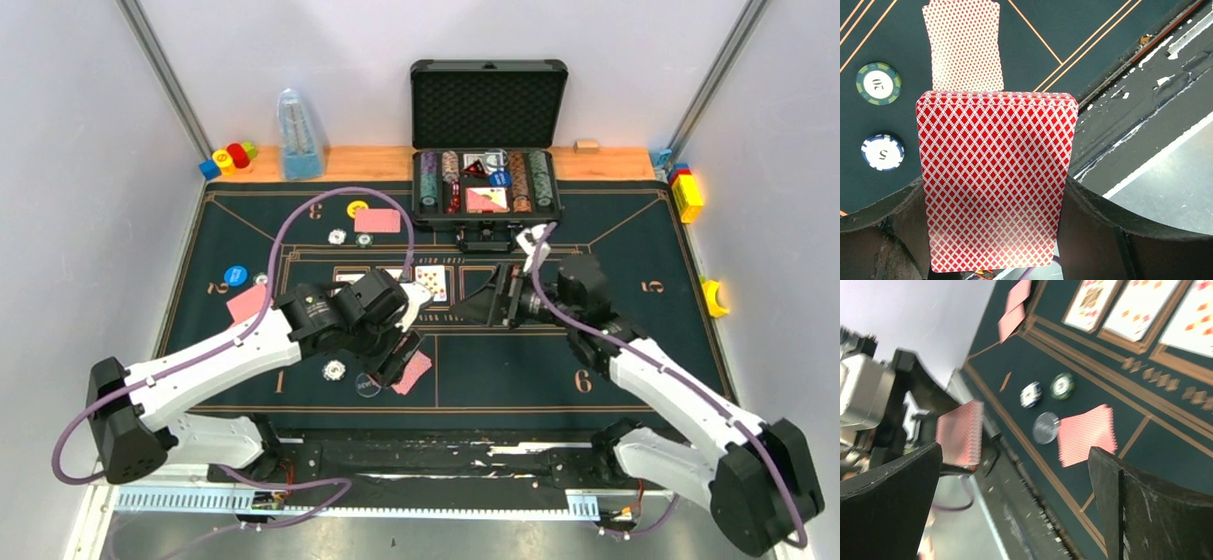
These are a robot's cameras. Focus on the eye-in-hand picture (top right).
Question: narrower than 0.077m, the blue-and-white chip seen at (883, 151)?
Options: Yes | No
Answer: Yes

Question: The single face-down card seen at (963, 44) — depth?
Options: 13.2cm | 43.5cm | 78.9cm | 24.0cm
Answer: 24.0cm

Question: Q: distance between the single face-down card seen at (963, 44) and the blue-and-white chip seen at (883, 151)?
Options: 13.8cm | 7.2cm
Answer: 13.8cm

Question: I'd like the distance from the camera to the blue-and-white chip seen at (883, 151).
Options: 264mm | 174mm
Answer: 264mm

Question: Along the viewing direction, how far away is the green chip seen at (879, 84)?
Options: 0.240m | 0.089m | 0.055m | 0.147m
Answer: 0.240m

